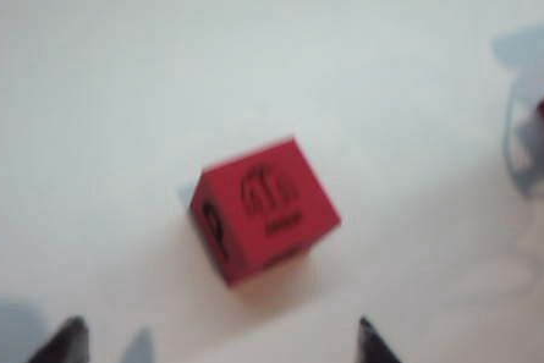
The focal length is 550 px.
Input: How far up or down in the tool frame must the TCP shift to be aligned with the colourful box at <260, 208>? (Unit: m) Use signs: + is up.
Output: -0.079
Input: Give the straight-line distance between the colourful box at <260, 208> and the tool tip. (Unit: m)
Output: 0.159
